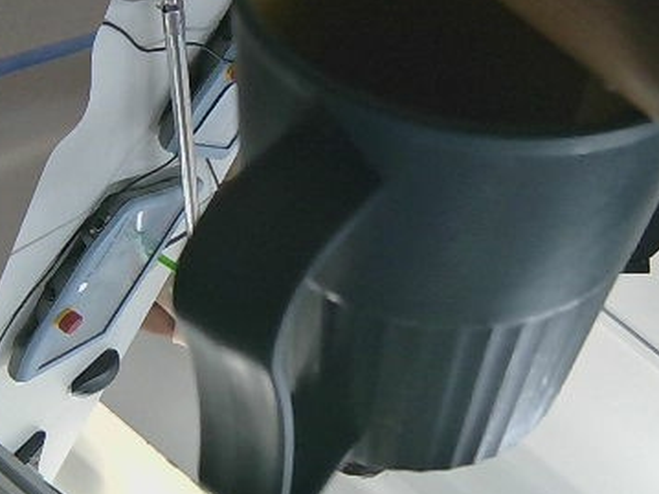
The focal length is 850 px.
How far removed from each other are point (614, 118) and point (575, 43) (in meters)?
0.018

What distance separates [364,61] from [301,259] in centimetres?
5.5

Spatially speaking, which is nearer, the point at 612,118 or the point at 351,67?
the point at 612,118

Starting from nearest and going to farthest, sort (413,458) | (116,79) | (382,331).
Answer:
1. (382,331)
2. (413,458)
3. (116,79)

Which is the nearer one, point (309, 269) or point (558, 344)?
point (309, 269)

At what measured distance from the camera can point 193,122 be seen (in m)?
0.949

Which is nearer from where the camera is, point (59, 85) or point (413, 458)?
point (413, 458)

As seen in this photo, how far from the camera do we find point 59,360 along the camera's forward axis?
3.775ft

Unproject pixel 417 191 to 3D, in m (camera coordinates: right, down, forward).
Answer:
(0.013, -0.008, 0.123)

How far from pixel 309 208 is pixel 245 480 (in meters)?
0.045

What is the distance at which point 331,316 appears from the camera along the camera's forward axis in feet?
0.487

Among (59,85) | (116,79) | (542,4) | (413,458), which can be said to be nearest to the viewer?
(542,4)

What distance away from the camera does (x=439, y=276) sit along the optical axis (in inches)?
5.32

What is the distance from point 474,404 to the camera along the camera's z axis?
0.161m

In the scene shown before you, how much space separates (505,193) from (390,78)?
4.3 cm

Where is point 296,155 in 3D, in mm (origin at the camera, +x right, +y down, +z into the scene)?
(-5, -13, 123)

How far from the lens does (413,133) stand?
0.116 m

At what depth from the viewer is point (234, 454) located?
0.129 m

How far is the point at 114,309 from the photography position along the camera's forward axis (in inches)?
48.31

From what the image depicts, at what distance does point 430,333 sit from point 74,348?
1107 millimetres

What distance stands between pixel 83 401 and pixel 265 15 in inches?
62.40

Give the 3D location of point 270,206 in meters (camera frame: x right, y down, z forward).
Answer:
(-0.008, -0.006, 0.119)

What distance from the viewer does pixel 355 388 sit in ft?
0.525
